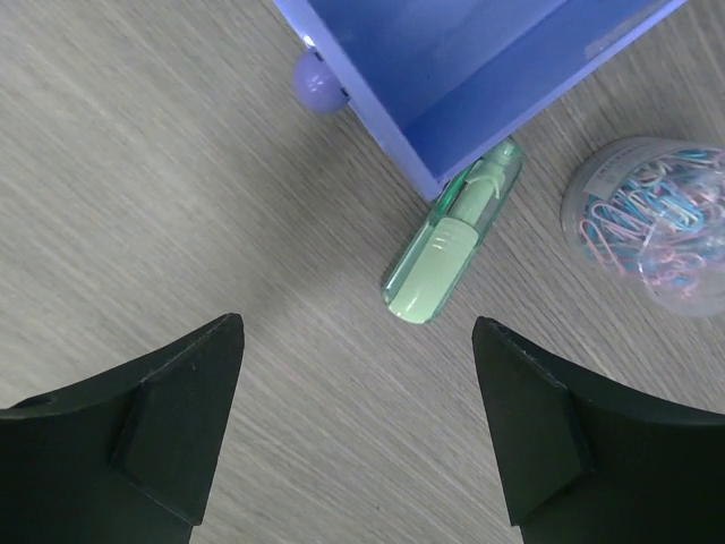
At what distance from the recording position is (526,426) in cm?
10.0

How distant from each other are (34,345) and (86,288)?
0.040 metres

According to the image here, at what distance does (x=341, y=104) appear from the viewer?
134mm

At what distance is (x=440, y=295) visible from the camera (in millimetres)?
191

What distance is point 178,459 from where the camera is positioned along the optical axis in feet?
0.324

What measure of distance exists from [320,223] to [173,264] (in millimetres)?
65

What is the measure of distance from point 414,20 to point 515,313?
135mm

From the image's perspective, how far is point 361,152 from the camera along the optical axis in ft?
0.586

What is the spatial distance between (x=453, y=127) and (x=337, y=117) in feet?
0.186

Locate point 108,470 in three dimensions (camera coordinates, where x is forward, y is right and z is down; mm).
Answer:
(72, -42, 33)

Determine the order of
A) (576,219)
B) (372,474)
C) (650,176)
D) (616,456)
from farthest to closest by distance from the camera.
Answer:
(372,474), (576,219), (650,176), (616,456)

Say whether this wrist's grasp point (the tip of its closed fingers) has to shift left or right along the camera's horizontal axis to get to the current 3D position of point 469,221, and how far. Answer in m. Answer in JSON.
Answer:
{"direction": "right", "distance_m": 0.045}

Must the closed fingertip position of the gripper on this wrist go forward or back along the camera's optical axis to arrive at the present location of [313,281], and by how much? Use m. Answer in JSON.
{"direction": "forward", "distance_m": 0.049}

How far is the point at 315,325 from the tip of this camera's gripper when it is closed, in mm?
61

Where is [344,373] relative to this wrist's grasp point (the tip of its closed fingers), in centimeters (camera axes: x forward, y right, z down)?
(6.9, -0.7, 3.2)

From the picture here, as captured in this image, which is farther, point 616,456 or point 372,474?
point 372,474

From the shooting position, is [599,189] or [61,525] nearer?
[61,525]

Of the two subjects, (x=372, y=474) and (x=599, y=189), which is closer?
(x=599, y=189)

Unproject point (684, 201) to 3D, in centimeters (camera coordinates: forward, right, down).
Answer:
(15.4, 11.3, -2.5)

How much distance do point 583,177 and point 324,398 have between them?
0.513 ft

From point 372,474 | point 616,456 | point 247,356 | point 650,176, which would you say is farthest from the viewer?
point 372,474

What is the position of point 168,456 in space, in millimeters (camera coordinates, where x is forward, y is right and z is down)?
(94, -42, 39)

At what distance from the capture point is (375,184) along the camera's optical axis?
0.603ft

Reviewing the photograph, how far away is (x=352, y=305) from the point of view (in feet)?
0.670

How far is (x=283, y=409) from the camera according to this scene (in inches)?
8.81

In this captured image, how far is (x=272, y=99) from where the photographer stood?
168 millimetres

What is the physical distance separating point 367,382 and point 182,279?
0.329 feet
